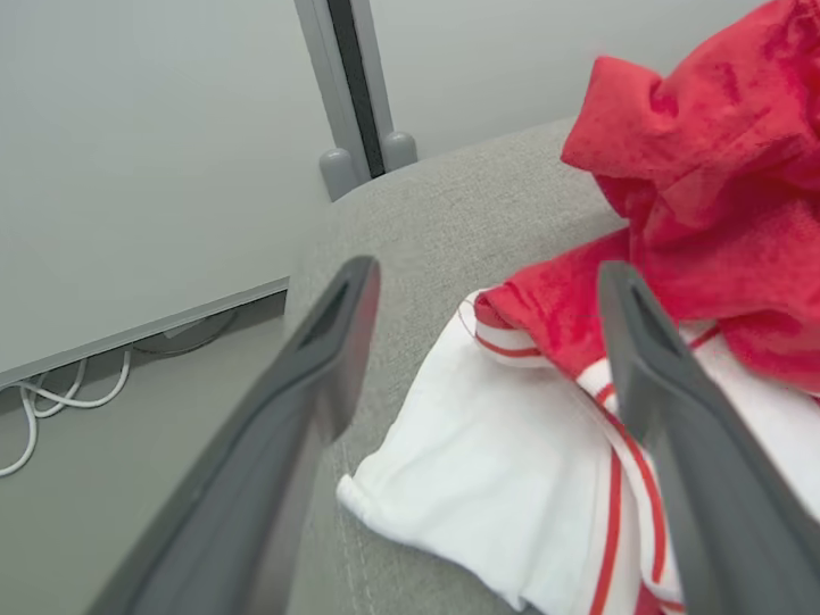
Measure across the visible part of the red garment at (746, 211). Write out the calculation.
Actual size: about 12.5 cm
Endpoints: (687, 56), (818, 397)
Size in the image = sqrt((818 - 687)^2 + (397 - 56)^2) = 365 px
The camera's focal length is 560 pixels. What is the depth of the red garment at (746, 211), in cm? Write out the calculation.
Depth = focal length * actual size / size in the image = 560 * 12.5 / 365 = 19.2 cm
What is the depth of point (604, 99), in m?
0.206
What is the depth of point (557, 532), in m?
0.175
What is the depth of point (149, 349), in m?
0.759
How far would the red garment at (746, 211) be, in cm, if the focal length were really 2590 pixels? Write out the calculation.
Depth = focal length * actual size / size in the image = 2590 * 12.5 / 365 = 88.7 cm
